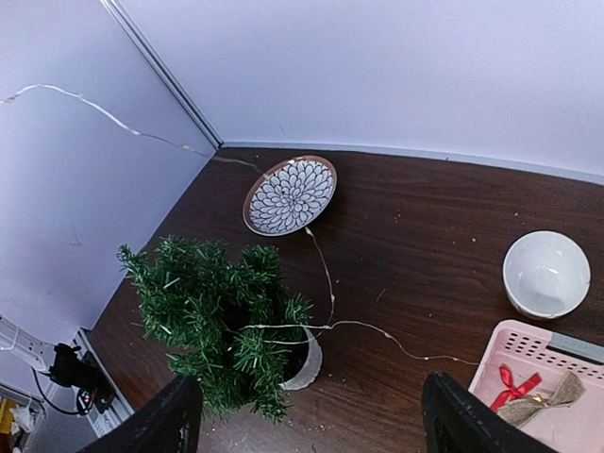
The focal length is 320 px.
<question>To move the red-and-burlap bow located at 512,394 off the picture by the shortest route, should it be slid left or right?</question>
<answer>right</answer>
<question>Imagine wiping the image blank with a sideways stroke beginning at the left border. Does the red-and-burlap bow located at 512,394 vanish ahead of the centre point?</question>
<answer>no</answer>
<question>Compared with panning left, does panning the camera right carry more or less chance of the white bowl located at 545,266 blocking the middle of the view?</question>
<answer>more</answer>
